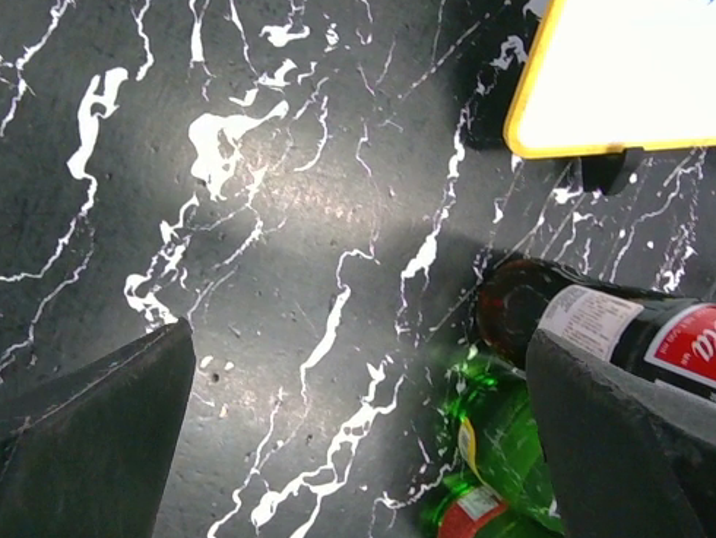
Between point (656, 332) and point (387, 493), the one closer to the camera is point (656, 332).
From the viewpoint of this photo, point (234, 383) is twenty-nine centimetres away.
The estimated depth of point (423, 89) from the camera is thirty centimetres.
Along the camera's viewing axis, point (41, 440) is eight centimetres out.
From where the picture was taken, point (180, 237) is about twenty-seven centimetres away.
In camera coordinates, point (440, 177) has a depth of thirty-one centimetres.
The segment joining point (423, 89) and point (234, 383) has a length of eighteen centimetres.
